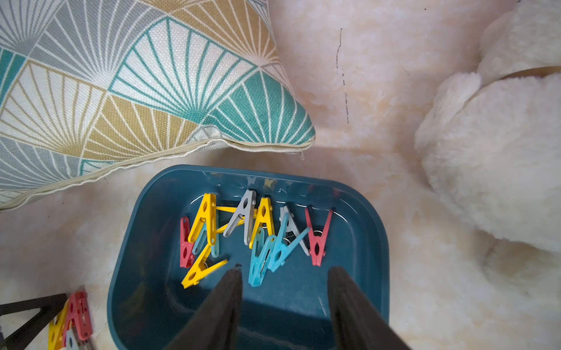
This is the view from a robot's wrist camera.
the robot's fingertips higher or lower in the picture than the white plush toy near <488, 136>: lower
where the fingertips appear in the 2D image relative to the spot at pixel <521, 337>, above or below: above
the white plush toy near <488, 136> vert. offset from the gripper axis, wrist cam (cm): 5.0 up
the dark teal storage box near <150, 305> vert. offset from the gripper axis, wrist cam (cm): 12.9 down
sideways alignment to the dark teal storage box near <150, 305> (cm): 14.4 left
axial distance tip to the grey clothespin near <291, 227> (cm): 10.8
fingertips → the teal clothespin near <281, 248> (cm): 11.2
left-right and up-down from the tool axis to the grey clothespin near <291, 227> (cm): 0.9 right and 6.2 down
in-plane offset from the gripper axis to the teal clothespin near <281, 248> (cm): 0.2 left and 7.0 down
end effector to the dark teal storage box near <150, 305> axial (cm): 6.7
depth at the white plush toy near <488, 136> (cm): 13.0
